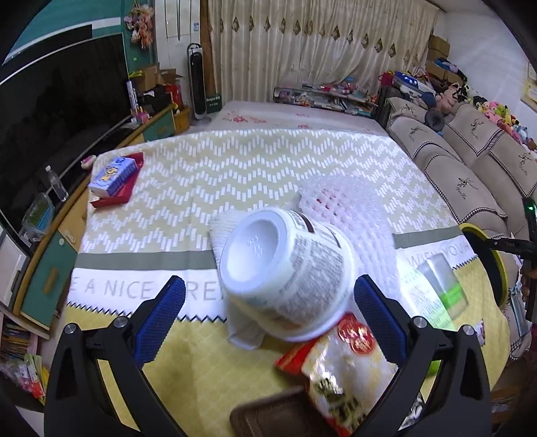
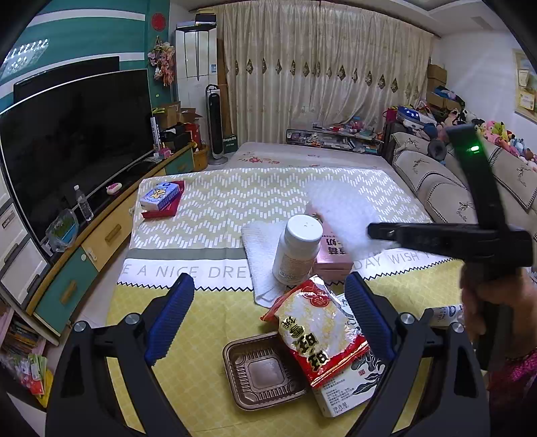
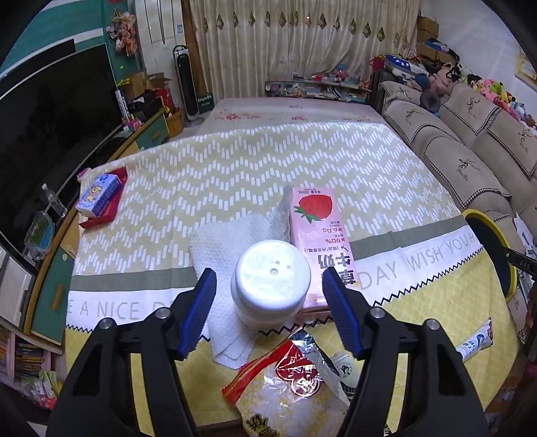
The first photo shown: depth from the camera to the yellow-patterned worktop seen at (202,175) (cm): 29.0
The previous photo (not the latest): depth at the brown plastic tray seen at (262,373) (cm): 16.4
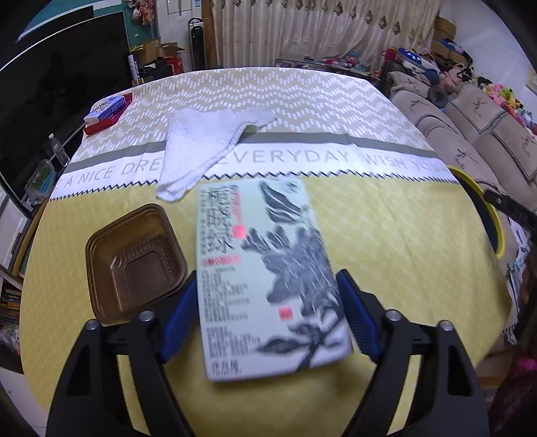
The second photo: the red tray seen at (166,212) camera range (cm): 35.4
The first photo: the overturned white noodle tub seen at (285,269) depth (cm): 9.8
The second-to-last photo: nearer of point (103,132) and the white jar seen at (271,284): white jar seen at (271,284)
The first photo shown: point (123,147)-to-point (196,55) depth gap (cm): 39.2
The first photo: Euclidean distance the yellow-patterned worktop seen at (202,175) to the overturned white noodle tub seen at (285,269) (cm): 23.7
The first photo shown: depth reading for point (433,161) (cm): 108.0
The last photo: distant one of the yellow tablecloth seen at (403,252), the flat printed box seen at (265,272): yellow tablecloth
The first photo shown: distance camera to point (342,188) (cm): 19.0
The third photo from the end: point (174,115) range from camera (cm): 172.2
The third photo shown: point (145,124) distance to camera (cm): 136.7
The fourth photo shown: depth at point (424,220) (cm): 16.4
